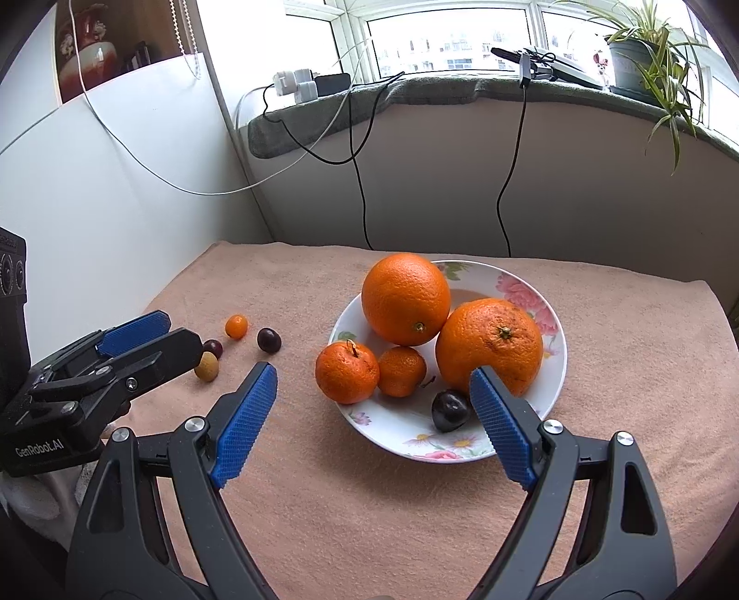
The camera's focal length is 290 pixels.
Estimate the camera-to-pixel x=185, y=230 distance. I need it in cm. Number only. 42.7
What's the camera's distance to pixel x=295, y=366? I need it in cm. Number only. 24.5
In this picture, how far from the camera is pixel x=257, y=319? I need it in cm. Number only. 30.5
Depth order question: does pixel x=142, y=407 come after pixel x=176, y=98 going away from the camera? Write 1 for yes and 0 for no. 0
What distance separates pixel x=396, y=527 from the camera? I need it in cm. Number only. 12.8
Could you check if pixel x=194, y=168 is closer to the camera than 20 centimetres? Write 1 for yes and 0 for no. 0
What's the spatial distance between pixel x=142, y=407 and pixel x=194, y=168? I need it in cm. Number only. 41.1
